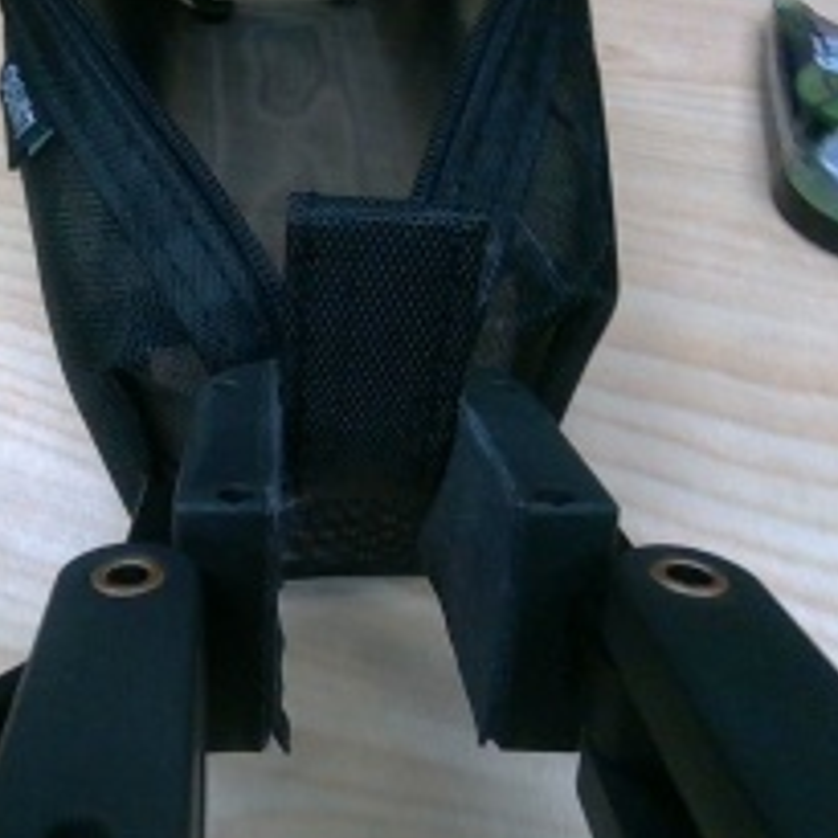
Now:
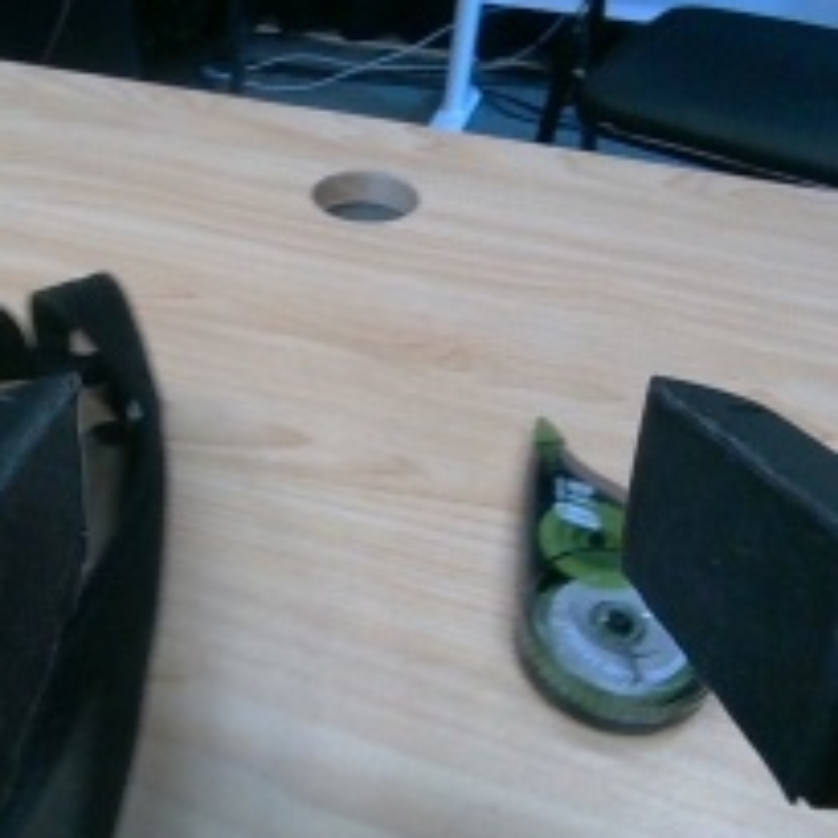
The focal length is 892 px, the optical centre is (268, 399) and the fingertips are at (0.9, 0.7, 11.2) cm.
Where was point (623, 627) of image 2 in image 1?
out of view
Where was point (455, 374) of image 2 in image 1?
out of view
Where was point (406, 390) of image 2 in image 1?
out of view
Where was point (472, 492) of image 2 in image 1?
[697, 73]
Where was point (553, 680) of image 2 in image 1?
out of view
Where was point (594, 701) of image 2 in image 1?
out of view
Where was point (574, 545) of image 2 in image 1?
out of view
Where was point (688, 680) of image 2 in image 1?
out of view
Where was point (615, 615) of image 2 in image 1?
out of view
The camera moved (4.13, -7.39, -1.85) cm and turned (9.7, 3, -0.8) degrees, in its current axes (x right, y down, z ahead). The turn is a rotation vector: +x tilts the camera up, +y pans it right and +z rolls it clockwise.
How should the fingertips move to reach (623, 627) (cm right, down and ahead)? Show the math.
In image 1: out of view, so can't triangulate
Depth by eye ≈ 22.1 cm
Right of the camera = (x - centre x) × depth / focal length = (623 - 268) × 22.1 / 892 = 8.8 cm
Down from the camera = (y - centre y) × depth / focal length = (627 - 399) × 22.1 / 892 = 5.6 cm
From the fingertips = (right, down, depth) - fingertips = (8.8, 5.6, 22.1) - (0.9, 0.7, 11.2) = (7.9, 4.9, 10.9) cm
Between the fingers? no
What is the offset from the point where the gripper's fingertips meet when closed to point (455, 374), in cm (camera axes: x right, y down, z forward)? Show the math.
In image 1: out of view, so can't triangulate
Depth by eye ≈ 31.8 cm
Right of the camera = (x - centre x) × depth / focal length = (455 - 268) × 31.8 / 892 = 6.7 cm
Down from the camera = (y - centre y) × depth / focal length = (374 - 399) × 31.8 / 892 = -0.9 cm
From the fingertips = (right, down, depth) - fingertips = (6.7, -0.9, 31.8) - (0.9, 0.7, 11.2) = (5.8, -1.6, 20.6) cm
Between the fingers? no
